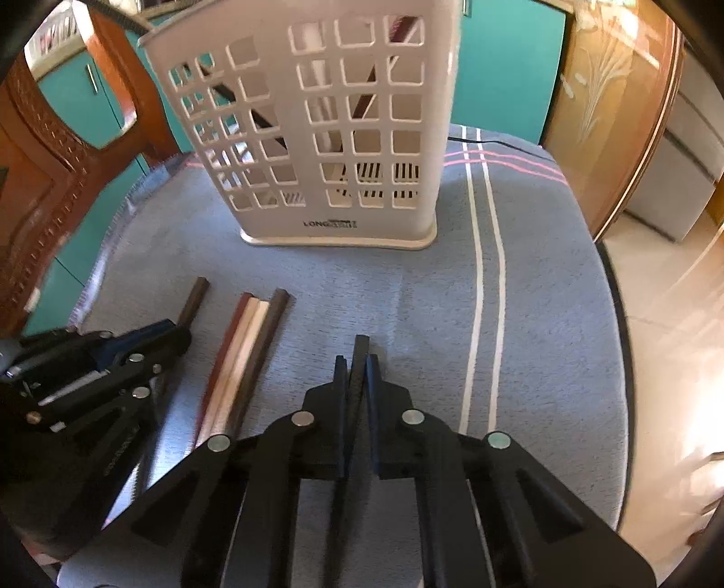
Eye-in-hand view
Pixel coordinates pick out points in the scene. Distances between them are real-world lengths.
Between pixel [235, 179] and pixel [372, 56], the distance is 10.1 centimeters.
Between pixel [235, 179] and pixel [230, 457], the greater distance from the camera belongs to pixel [235, 179].
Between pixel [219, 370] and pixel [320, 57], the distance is 15.3 centimeters.
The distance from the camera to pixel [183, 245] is 18.3 centimeters.
